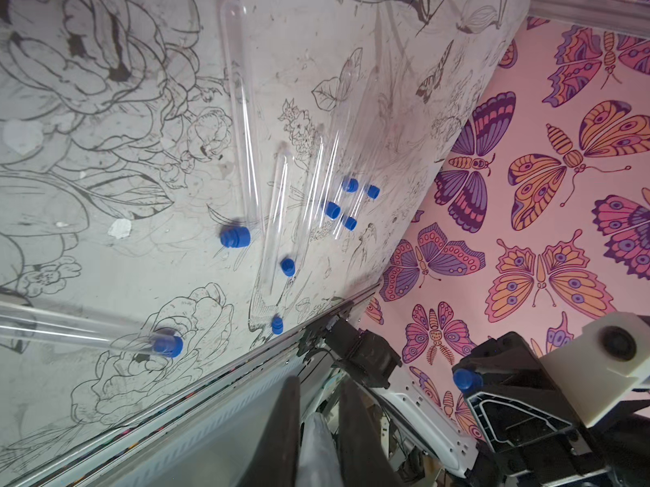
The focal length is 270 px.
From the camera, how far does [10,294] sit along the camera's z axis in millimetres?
127

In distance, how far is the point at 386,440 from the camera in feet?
0.222

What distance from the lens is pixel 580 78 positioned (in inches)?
23.49

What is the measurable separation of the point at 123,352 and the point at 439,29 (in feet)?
1.467

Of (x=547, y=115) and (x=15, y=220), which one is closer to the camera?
(x=15, y=220)

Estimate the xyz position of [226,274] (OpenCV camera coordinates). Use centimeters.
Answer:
(-8.9, 2.6, 24.7)

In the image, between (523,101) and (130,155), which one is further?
(523,101)

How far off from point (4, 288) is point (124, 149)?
8.1 cm

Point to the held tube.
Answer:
(315, 438)

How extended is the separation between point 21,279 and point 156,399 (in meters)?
0.179

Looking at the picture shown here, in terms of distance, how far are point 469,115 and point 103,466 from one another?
844mm

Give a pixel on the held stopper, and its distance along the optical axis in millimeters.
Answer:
(467, 378), 205 millimeters

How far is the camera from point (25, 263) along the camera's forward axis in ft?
0.413

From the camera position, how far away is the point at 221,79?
0.507 feet

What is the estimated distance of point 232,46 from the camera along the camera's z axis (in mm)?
149

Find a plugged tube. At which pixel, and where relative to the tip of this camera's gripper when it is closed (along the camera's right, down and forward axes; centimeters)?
[50, 330], offset (-15.1, -0.4, 5.4)

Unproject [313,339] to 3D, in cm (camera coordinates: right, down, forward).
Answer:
(-2.4, 17.1, 52.2)

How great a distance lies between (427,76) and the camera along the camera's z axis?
36.9 centimetres

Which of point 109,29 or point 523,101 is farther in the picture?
point 523,101

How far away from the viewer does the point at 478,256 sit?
2.342 ft
